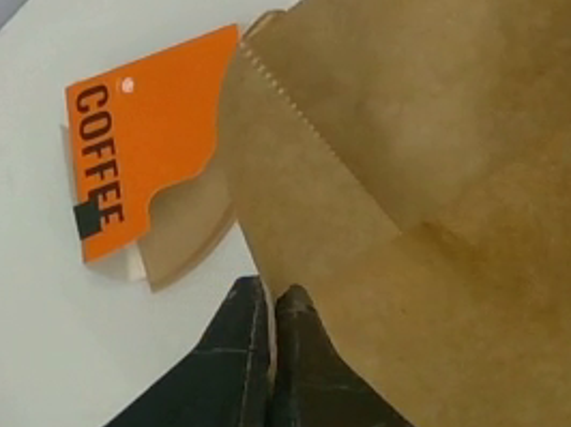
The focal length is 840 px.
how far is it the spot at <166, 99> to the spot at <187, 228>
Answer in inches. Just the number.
3
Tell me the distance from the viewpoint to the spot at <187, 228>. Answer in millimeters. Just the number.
557
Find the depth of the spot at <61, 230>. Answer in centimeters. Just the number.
60
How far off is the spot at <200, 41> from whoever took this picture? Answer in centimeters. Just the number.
53
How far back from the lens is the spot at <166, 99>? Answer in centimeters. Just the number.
53
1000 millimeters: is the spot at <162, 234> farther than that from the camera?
Nope.
